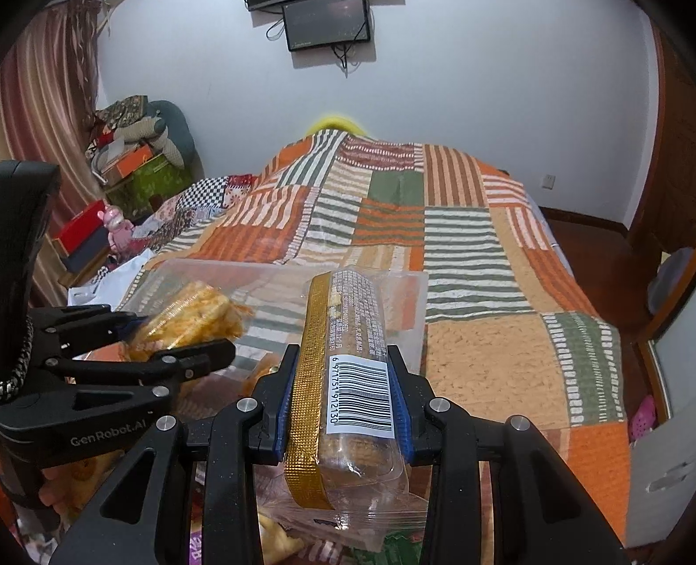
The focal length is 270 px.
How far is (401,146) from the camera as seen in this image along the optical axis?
60.0 cm

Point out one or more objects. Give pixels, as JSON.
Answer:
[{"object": "long clear biscuit pack", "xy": [348, 348]}]

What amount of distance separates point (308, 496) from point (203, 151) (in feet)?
6.048

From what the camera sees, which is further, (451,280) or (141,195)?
(141,195)

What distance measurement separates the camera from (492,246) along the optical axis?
365 mm

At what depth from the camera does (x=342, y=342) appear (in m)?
0.102

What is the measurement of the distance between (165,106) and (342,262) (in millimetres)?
1682

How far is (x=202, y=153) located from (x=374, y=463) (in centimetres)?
185.4

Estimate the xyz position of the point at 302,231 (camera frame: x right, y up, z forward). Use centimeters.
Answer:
(-7.5, 8.5, 44.4)

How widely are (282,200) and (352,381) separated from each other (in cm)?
44.9

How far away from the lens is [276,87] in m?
1.121

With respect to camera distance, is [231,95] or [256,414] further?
[231,95]

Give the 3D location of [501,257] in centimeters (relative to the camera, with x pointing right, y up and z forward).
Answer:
(21.5, 3.6, 33.8)

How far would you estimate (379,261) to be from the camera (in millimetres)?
381

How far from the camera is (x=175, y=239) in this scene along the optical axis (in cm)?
48.1

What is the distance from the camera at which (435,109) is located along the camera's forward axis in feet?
3.658

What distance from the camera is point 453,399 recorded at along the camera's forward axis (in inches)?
6.68

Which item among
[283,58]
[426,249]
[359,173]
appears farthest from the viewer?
[283,58]
